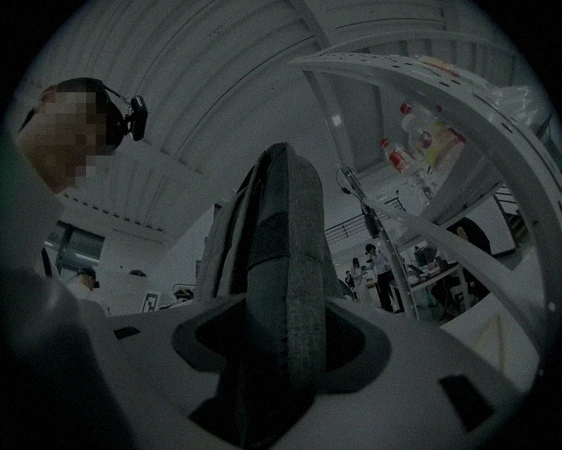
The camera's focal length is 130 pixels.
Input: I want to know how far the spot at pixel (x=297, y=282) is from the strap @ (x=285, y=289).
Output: ~0.8 centimeters
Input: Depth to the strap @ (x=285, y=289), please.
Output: ~7.5 centimeters
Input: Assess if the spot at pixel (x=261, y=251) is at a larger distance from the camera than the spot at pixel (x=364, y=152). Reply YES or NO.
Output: NO
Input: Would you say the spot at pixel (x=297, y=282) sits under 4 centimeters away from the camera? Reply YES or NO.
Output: NO
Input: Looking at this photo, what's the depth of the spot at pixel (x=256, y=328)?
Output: ~7.3 centimeters
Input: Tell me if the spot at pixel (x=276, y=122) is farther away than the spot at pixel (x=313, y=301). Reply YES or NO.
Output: YES
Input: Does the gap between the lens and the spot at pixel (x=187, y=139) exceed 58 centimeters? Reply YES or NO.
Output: YES
